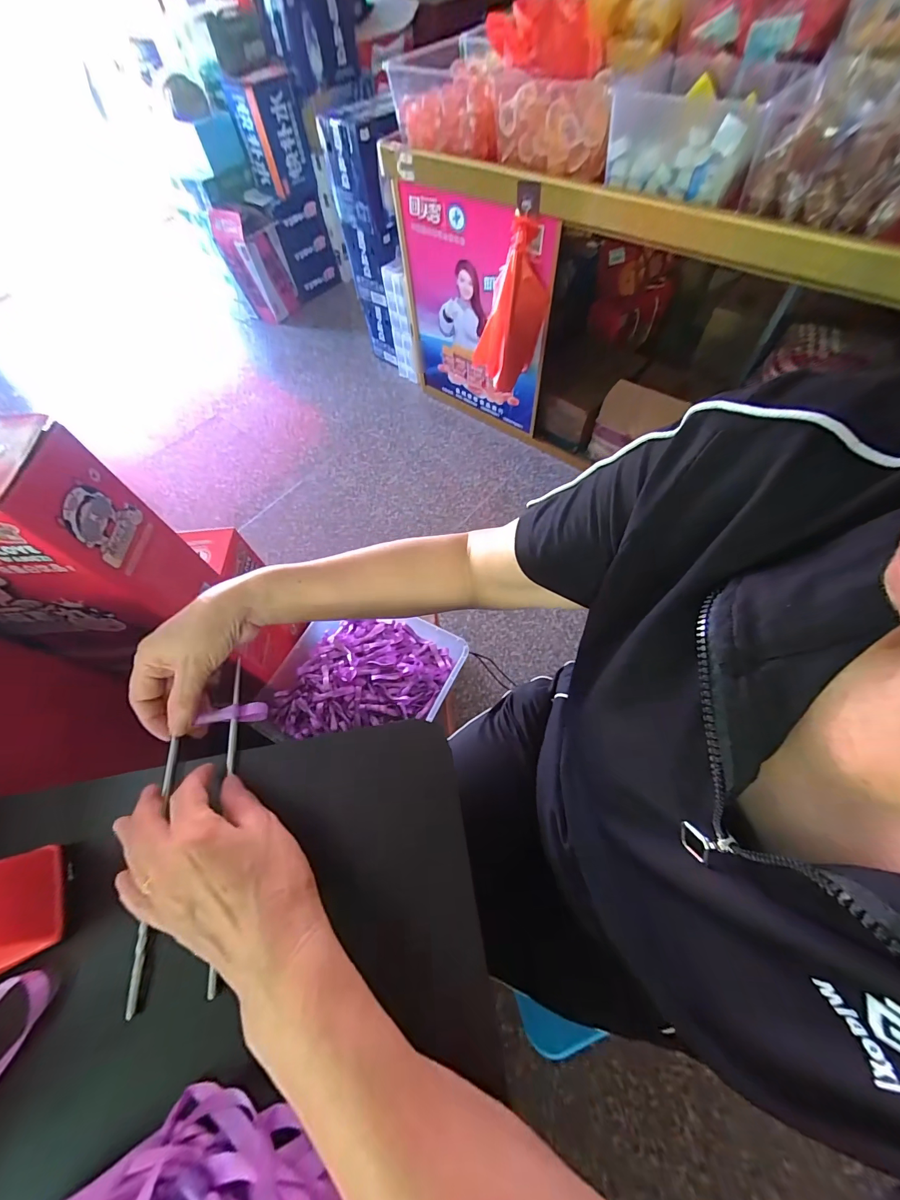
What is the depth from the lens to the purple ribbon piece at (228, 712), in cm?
33.6
